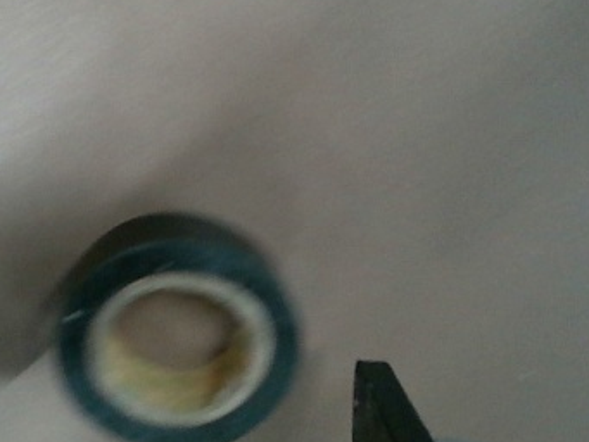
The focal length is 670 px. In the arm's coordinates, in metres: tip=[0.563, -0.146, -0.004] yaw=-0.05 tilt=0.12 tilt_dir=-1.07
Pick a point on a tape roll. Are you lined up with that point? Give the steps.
Tape roll: at (178, 332)
Going straight down, the gripper lands at: (156, 403)
Error right in the picture ≈ 0.005 m
Error up in the picture ≈ 0.019 m
Picture right, in the arm's axes = (cos(yaw), sin(yaw)) = (cos(-0.05), sin(-0.05)) = (0.999, -0.050)
Picture up, in the arm's axes = (-sin(yaw), cos(yaw)) = (0.050, 0.999)
Move = error right × picture right + error up × picture up = 0.005 × (0.999, -0.050) + 0.019 × (0.050, 0.999) = (0.006, 0.019) m
Goal = tip + move = (0.563, -0.146) + (0.006, 0.019) = (0.569, -0.127) m
Distance to move = √(0.006² + 0.019²) = 0.01992 m
Lined up (within 0.02 m)? 0.01992 < 0.02, so yes
